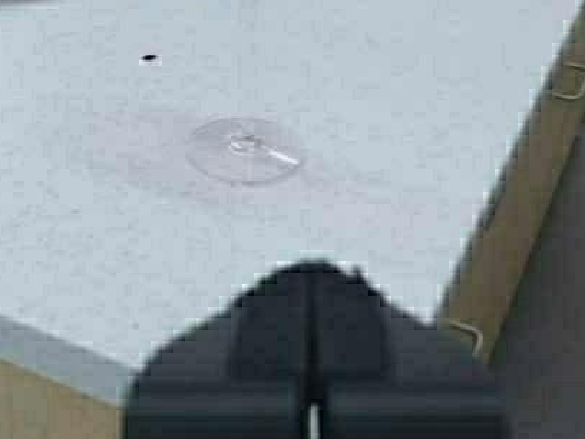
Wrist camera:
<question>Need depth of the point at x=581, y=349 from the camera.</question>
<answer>Somewhere near 174.3 centimeters.</answer>
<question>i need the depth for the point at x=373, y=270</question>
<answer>I'd estimate 50.3 centimeters.</answer>
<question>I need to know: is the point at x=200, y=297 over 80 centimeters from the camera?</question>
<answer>Nope.</answer>
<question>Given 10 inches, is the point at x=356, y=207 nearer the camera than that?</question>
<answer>Nope.</answer>
